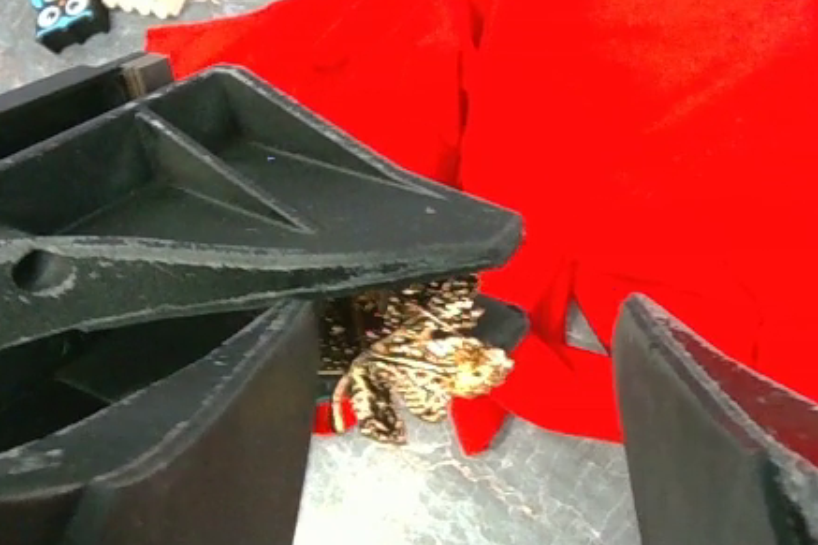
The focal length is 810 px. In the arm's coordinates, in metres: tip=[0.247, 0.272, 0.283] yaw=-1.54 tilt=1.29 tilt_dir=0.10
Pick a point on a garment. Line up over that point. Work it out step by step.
Garment: at (607, 51)
Where the gripper would land: (464, 309)
Gap right in the image ≈ 0.016 m
Gap up in the image ≈ 0.222 m
Image right, in the arm's axes = (cos(yaw), sin(yaw)) = (cos(-1.54), sin(-1.54)) = (0.031, -1.000)
Image up, in the arm's axes = (-sin(yaw), cos(yaw)) = (1.000, 0.031)
Move = gap right × image right + gap up × image up = 0.016 × (0.031, -1.000) + 0.222 × (1.000, 0.031) = (0.222, -0.009) m
New position = tip + move = (0.247, 0.272) + (0.222, -0.009) = (0.469, 0.263) m
Distance to move = √(0.222² + (-0.009)²) = 0.222 m
Lined up to begin with (within 0.02 m)? 0.222 ≥ 0.02, so no
